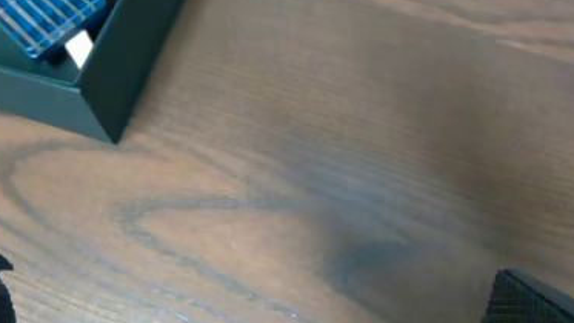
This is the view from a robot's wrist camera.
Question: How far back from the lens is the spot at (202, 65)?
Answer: around 372 mm

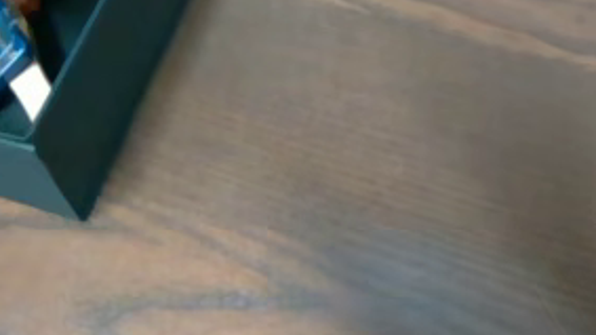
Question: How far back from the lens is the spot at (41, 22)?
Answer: around 402 mm

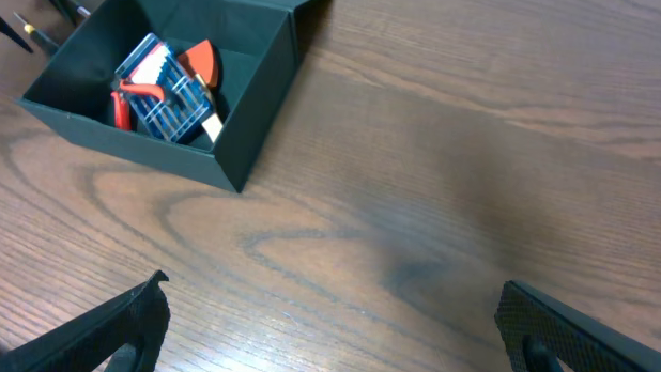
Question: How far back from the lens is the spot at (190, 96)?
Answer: around 360 mm

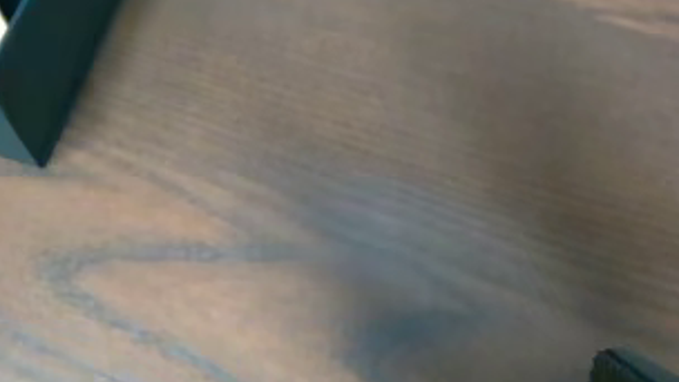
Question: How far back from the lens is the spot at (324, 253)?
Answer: around 336 mm

